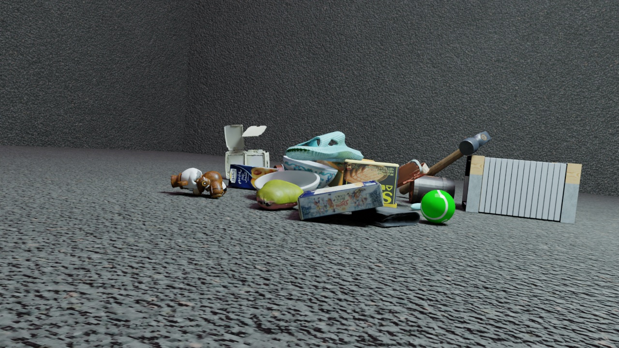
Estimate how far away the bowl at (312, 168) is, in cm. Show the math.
Edge pixels: (282, 163), (333, 179)
Actual span ≈ 13.7 cm
Apparent span = sqrt((333 - 282)^2 + (179 - 163)^2) = 53 px
Focal length ≈ 440 px
Distance = focal length * actual span / apparent span = 440 * 13.7 / 53 = 113.7 cm
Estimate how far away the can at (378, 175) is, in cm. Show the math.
Edge pixels: (343, 181), (397, 181)
Actual span ≈ 13.0 cm
Apparent span = 397 - 343 = 54 px
Distance = focal length * actual span / apparent span = 440 * 13.0 / 54 = 105.9 cm
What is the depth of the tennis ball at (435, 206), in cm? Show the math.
Edge pixels: (420, 206), (455, 206)
Actual span ≈ 6.7 cm
Apparent span = 455 - 420 = 35 px
Distance = focal length * actual span / apparent span = 440 * 6.7 / 35 = 84.2 cm
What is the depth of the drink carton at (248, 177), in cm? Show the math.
Edge pixels: (230, 165), (278, 170)
Actual span ≈ 12.9 cm
Apparent span = sqrt((278 - 230)^2 + (170 - 165)^2) = 48 px
Distance = focal length * actual span / apparent span = 440 * 12.9 / 48 = 118.2 cm
